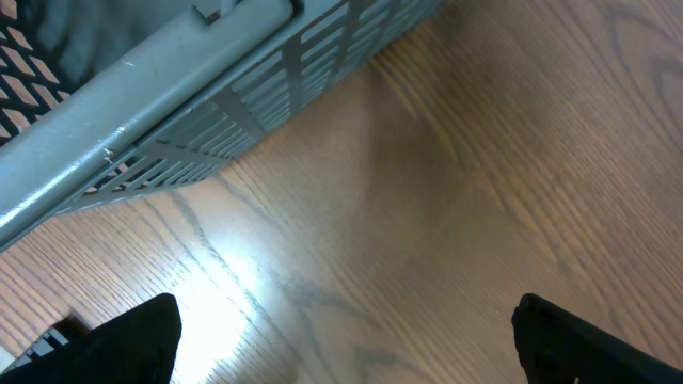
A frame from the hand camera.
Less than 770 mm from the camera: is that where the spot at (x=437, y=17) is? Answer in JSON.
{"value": true}
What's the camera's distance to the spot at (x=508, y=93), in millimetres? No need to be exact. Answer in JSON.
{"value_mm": 382}
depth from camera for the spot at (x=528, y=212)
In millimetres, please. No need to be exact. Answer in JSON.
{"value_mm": 381}
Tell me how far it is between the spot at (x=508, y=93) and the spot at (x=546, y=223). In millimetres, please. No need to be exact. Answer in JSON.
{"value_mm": 151}
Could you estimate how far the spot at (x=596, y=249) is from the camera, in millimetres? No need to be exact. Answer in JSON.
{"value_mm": 386}
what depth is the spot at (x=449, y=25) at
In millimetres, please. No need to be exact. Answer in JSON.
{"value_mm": 378}
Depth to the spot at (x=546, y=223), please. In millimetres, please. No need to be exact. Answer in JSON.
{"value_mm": 382}
